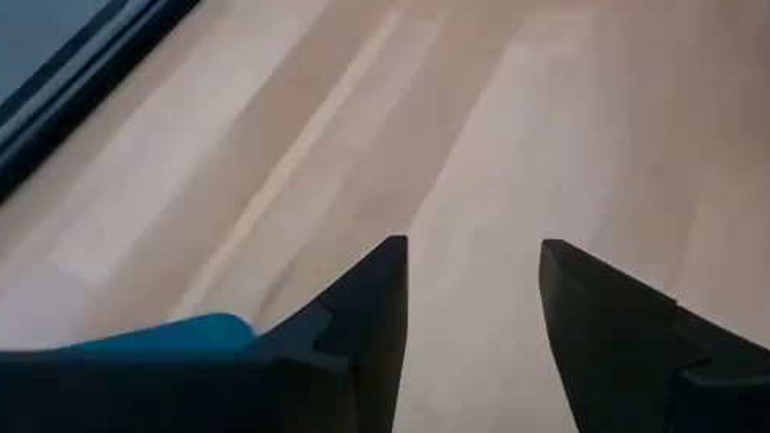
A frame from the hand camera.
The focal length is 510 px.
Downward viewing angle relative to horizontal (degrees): 63
